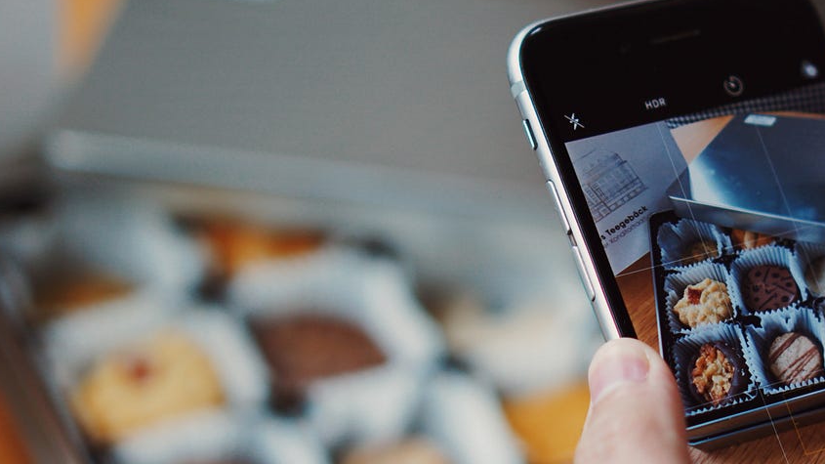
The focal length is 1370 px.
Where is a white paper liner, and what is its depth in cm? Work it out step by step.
Position in the image: (364, 310)
Endpoints: (294, 260), (411, 417)
Size in the image = √((411 − 294)² + (417 − 260)²) = 196 px
Real size ≈ 5.0 cm
Depth = focal length × real size ÷ size in the image = 1370 × 5.0 ÷ 196 = 34.9 cm
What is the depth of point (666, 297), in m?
0.27
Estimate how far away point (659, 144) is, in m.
0.27
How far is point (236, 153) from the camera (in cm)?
34.0
